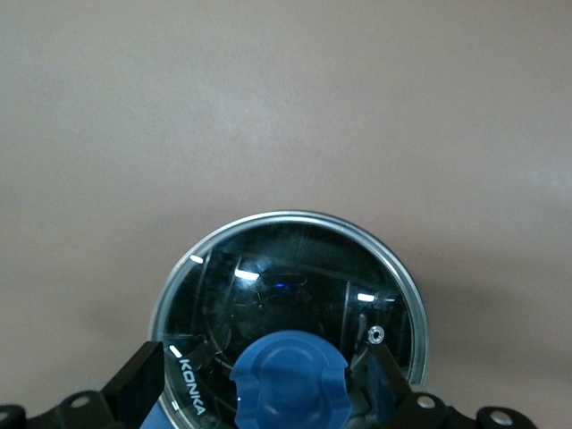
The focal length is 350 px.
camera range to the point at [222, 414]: 208 mm
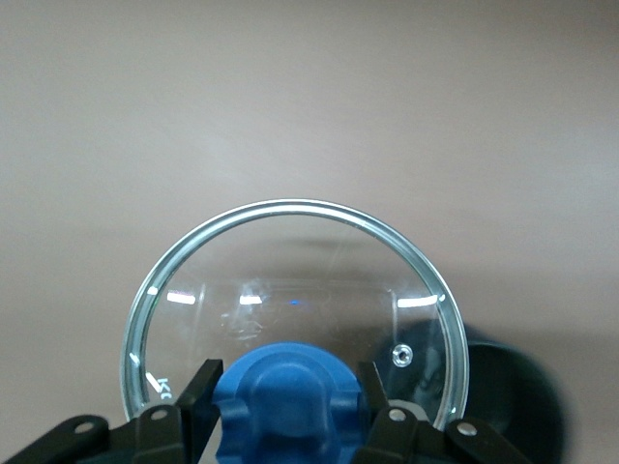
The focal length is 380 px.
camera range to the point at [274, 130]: 351 mm
